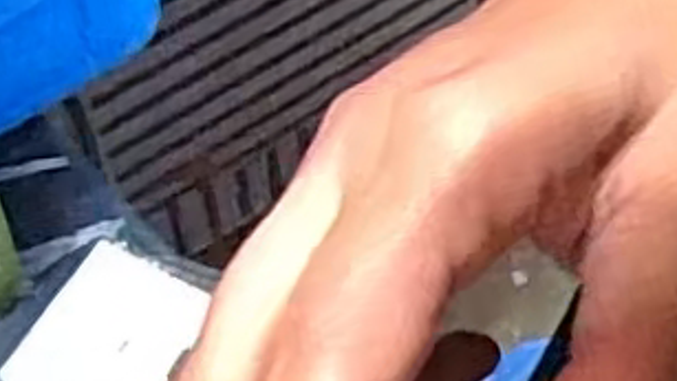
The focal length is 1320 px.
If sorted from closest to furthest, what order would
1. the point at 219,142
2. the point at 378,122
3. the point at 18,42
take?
the point at 378,122 → the point at 18,42 → the point at 219,142

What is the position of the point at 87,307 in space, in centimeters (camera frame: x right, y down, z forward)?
(-12.3, 5.7, 66.2)

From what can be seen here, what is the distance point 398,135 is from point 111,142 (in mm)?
1078

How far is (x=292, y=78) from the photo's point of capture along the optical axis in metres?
1.35

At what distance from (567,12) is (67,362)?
486mm

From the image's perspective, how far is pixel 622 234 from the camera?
0.20 meters

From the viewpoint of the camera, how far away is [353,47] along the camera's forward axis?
1.38 meters

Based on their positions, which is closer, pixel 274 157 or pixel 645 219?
pixel 645 219

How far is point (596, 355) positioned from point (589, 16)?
0.173ft

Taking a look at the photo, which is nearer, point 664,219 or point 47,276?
point 664,219

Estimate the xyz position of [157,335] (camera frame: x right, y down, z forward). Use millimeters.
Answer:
(-87, 70, 653)

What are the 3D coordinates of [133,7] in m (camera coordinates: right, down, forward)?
(-0.112, -0.100, 0.726)

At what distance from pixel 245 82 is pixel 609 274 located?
1.13 meters

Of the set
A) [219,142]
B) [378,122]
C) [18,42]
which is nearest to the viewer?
[378,122]

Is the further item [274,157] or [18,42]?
[274,157]

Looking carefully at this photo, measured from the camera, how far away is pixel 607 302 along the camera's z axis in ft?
0.62

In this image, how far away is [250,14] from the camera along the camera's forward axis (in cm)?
124.3

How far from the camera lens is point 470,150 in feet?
0.59

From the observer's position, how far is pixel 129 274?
671 mm

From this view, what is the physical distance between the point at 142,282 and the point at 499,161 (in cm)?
50.6

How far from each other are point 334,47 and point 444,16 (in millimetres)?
135

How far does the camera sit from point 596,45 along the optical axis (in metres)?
0.20

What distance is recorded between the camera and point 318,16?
1.31 metres
